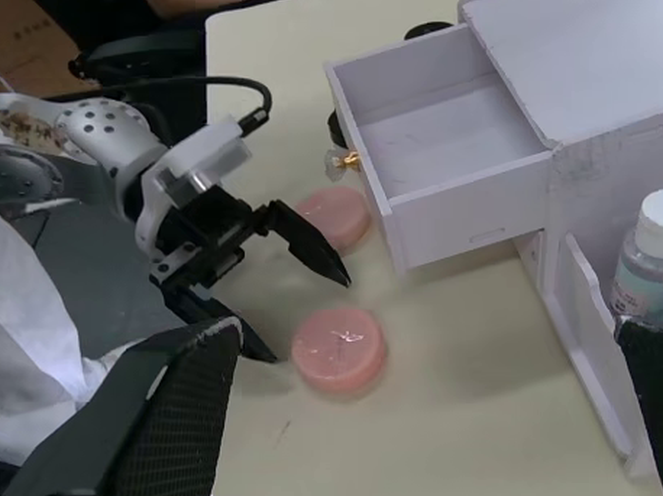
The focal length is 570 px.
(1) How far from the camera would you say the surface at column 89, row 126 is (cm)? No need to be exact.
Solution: 38 cm.
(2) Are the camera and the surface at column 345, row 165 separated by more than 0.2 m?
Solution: Yes
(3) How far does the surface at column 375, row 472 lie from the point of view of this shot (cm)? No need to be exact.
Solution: 30 cm from the camera.
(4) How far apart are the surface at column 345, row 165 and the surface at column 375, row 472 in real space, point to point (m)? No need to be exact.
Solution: Approximately 0.17 m.
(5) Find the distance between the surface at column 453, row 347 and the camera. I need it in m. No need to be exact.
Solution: Roughly 0.34 m from the viewpoint.
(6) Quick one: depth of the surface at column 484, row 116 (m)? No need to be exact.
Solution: 0.35 m or so.
